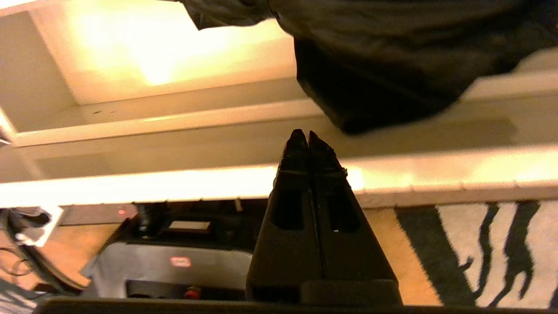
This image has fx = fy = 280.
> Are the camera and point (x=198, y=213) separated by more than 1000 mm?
No.
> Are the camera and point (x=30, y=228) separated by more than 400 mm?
Yes.
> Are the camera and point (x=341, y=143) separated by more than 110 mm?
Yes.
